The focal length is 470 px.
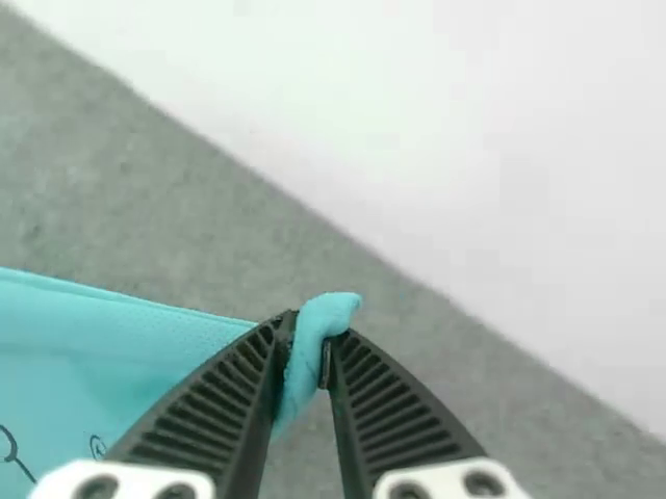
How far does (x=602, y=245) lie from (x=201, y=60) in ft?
1.315

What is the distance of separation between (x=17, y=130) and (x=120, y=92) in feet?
0.336

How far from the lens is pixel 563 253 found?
43.6 centimetres

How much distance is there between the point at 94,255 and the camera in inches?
15.11

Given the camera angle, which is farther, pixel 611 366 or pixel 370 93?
pixel 611 366

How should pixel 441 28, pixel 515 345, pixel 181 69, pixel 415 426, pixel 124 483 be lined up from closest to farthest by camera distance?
pixel 124 483
pixel 415 426
pixel 441 28
pixel 181 69
pixel 515 345

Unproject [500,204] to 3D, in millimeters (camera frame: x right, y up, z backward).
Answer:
(143, 42, -426)

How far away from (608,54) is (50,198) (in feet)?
1.440

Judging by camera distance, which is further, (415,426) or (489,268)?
(489,268)

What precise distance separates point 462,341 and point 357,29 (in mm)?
317

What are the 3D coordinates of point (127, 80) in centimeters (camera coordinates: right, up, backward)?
(-21.8, 17.2, -47.8)

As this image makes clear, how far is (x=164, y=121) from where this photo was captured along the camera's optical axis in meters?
0.475

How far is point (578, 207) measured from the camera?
0.401 metres

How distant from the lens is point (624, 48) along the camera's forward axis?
1.026 ft

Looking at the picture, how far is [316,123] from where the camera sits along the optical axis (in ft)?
1.439

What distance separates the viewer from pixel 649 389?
19.88 inches

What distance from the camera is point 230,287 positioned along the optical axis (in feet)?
1.368

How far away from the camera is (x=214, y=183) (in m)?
0.463

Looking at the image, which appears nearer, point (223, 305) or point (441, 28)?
point (441, 28)

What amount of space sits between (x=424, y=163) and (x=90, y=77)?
1.110 feet

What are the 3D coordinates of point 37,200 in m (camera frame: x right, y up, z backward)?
(-0.251, 0.041, -0.387)

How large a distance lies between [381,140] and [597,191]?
186 millimetres

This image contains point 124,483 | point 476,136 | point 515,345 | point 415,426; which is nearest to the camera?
point 124,483
